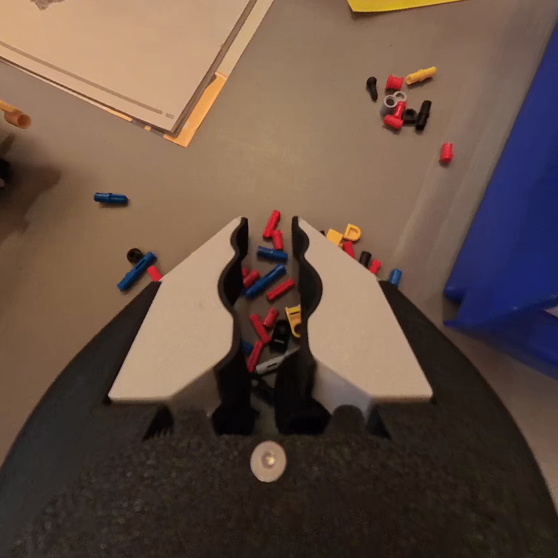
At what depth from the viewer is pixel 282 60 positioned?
167 mm

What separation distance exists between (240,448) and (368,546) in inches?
0.87

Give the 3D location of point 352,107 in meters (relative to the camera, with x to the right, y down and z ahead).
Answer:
(0.042, -0.099, 0.165)

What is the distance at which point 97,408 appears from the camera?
2.48 inches

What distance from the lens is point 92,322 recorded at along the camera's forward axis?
0.512ft

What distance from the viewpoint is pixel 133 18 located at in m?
0.17

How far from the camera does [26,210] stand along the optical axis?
161mm

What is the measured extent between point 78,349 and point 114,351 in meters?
0.10

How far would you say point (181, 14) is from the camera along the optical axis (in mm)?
169

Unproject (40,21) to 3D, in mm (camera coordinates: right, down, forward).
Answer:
(-145, -158, 168)

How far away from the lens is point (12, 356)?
0.15 meters

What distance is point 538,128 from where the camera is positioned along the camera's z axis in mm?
130

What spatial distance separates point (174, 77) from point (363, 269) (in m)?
0.16

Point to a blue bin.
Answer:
(557, 165)
